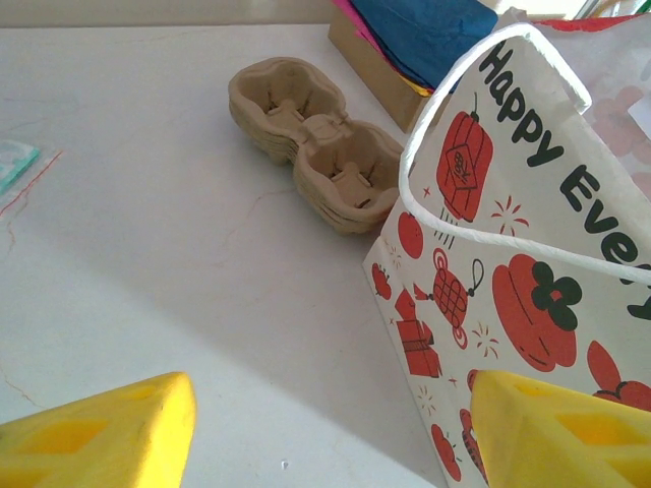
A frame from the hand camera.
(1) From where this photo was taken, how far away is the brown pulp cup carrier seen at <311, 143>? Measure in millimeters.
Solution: 383 mm
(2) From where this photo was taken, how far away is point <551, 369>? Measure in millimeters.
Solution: 186 mm
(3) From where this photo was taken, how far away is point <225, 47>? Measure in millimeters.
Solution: 525 mm
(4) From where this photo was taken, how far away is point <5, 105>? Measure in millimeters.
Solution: 413 mm
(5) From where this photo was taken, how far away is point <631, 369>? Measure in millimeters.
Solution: 148 mm
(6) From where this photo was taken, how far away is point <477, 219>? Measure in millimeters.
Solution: 214 mm
